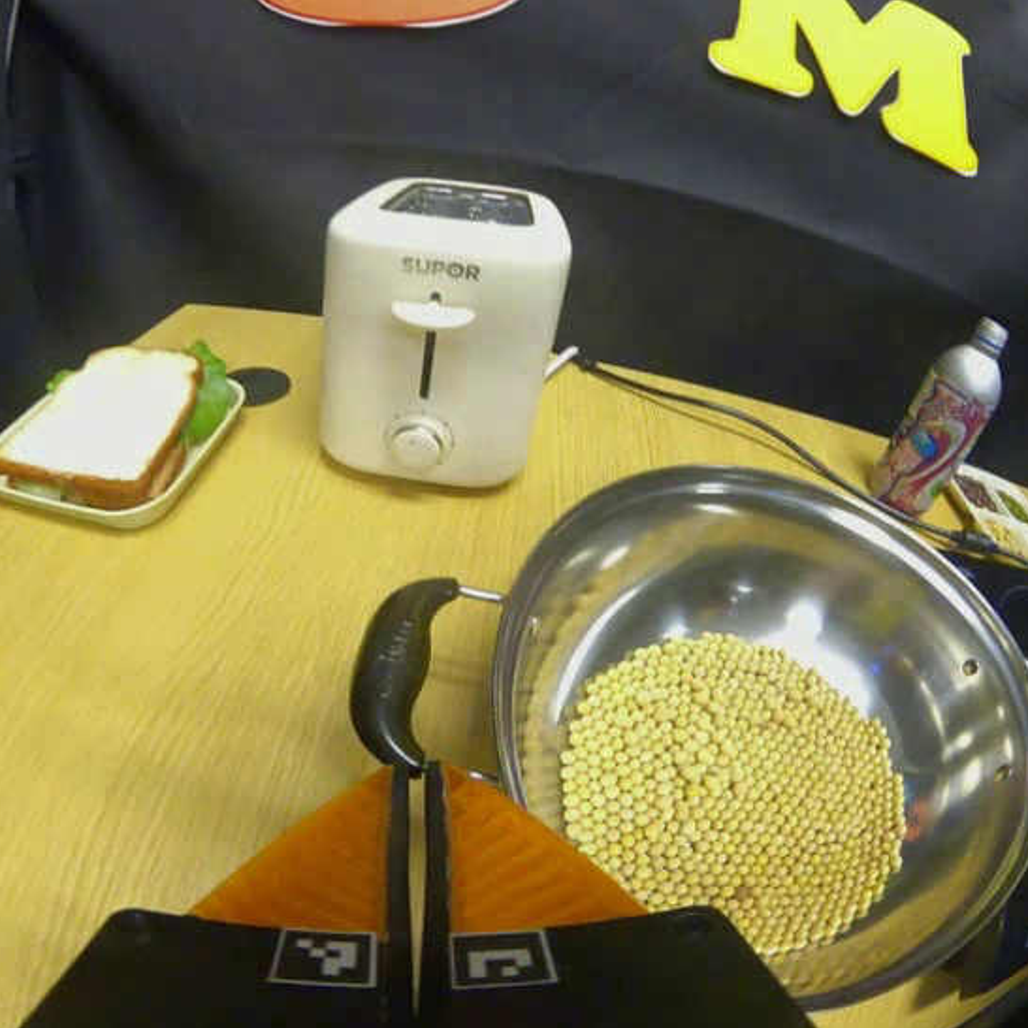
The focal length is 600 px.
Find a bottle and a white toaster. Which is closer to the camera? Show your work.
Bottle: at (927, 456), depth ≈ 33.6 cm
White toaster: at (449, 249), depth ≈ 24.1 cm
Compare the depths: 24.1 < 33.6
Closer to the camera: white toaster
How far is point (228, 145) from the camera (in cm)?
44.9
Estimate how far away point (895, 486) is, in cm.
37.0
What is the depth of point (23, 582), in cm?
25.0
